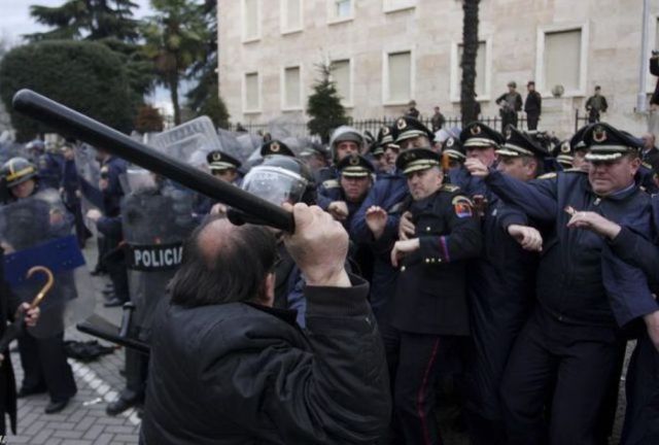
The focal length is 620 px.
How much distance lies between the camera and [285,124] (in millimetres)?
10758

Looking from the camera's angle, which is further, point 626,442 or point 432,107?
point 432,107

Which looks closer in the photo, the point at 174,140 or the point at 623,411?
the point at 623,411

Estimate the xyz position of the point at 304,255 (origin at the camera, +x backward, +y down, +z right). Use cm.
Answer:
(-148, 8, -6)

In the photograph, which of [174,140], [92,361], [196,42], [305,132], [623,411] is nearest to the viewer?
[623,411]

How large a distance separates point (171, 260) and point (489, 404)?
259 centimetres

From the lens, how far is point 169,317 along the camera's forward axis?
178 cm

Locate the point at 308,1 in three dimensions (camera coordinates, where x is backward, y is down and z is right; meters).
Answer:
(-29.22, -10.35, -0.99)

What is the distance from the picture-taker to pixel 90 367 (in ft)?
20.3

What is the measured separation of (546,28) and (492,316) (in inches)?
788

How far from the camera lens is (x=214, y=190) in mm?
1246

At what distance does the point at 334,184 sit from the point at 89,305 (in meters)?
2.22

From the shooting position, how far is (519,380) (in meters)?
3.67

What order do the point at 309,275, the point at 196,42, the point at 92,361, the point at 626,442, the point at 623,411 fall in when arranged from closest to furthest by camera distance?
the point at 309,275, the point at 626,442, the point at 623,411, the point at 92,361, the point at 196,42

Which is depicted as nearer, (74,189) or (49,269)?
(49,269)

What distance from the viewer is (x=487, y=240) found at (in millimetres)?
3984

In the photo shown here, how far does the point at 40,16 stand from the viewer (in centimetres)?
4281

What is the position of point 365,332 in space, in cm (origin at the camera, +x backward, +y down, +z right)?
(-150, 26, 9)

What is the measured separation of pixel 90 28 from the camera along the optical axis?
43125 millimetres

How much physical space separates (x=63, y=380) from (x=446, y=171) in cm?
356

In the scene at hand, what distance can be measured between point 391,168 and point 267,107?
28.1m

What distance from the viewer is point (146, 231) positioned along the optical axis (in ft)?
16.1

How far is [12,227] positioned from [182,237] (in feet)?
4.15
